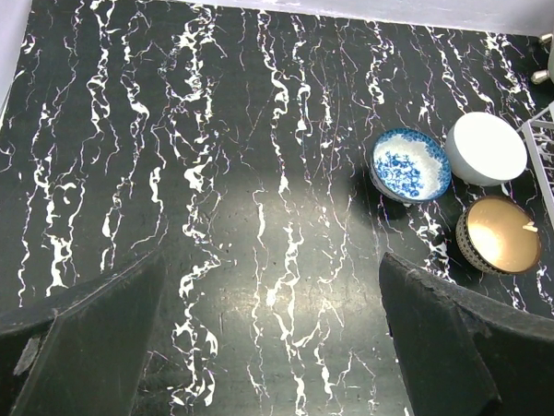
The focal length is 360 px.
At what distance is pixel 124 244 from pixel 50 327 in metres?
0.403

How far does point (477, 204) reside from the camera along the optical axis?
498 millimetres

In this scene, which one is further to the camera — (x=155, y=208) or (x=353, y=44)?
(x=353, y=44)

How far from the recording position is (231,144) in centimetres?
53.0

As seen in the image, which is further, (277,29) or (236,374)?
(277,29)

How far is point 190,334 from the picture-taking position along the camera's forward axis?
42.0 cm

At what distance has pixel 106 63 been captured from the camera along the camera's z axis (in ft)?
1.800

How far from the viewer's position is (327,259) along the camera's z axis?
0.486 meters

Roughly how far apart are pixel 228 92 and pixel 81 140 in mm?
224

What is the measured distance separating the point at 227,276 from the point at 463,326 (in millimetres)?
389

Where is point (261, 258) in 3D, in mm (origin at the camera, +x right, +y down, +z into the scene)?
(-20, 66, 471)

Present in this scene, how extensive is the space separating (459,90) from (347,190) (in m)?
0.322

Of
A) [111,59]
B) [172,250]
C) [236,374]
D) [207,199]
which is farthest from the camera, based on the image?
[111,59]

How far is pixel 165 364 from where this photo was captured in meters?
0.403

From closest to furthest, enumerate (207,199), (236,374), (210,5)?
1. (236,374)
2. (207,199)
3. (210,5)

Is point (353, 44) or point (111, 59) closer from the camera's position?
point (111, 59)

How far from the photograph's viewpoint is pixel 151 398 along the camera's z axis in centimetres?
38.8

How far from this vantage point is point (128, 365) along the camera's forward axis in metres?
0.110

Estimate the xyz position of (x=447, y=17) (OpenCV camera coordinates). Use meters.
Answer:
(0.337, -0.375, 0.710)

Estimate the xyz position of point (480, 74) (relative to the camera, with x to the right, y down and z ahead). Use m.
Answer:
(0.389, -0.255, 0.686)

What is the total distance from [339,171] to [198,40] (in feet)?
1.054

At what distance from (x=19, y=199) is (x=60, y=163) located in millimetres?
66

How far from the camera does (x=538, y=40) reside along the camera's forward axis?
759 millimetres
